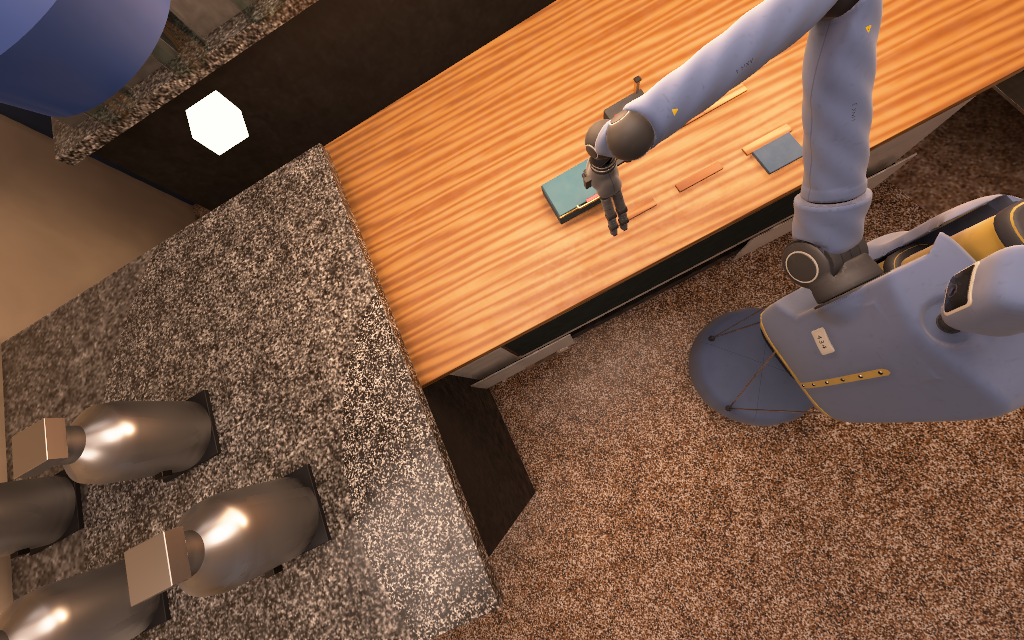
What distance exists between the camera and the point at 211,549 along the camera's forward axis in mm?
861

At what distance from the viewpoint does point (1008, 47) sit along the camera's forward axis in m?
1.091

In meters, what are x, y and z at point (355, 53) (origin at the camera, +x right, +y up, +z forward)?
(-0.673, 1.146, 1.623)

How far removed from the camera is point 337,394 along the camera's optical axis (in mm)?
1200

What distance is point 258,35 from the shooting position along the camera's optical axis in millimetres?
1365

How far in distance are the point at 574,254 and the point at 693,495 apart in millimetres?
1390

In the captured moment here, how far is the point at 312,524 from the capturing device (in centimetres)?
108.7

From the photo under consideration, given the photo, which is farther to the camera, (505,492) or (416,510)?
(505,492)

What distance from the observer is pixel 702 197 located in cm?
120.0

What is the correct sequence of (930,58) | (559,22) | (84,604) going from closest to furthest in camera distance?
1. (84,604)
2. (930,58)
3. (559,22)

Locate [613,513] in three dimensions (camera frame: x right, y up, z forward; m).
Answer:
(0.509, -0.971, 1.894)

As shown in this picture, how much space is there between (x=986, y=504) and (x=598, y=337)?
173.6 cm

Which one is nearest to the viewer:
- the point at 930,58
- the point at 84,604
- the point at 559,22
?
the point at 84,604

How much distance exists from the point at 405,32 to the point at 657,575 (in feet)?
8.942

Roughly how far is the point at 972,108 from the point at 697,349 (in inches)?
74.01

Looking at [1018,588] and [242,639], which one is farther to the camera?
[1018,588]

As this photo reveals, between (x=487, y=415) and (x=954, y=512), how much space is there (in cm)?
205.1

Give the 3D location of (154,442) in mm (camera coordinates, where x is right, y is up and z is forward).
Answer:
(-1039, -356, 1097)

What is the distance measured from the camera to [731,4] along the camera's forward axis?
131.6 cm

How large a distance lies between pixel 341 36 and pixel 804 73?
5.410 feet

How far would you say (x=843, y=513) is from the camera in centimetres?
168.8

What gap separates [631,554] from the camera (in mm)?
1840

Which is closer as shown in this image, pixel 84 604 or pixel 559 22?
pixel 84 604
